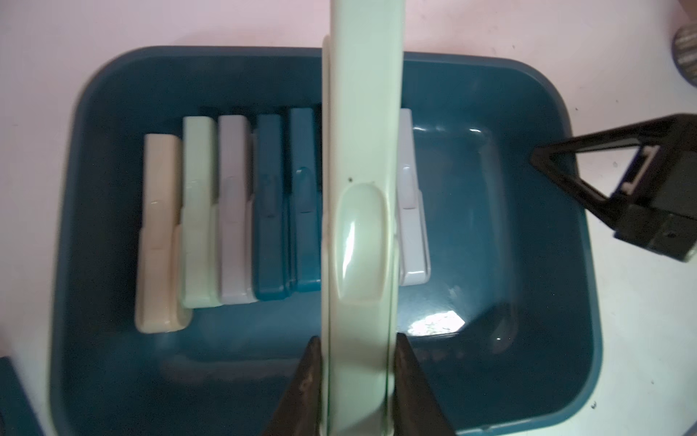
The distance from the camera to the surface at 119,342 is 17.0 cm.
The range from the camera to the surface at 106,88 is 15.9 cm.
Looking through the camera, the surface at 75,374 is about 14.2 cm away.
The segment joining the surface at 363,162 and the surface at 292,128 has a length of 14.4 cm.
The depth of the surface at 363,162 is 7.3 cm.
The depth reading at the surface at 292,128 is 19.8 cm.
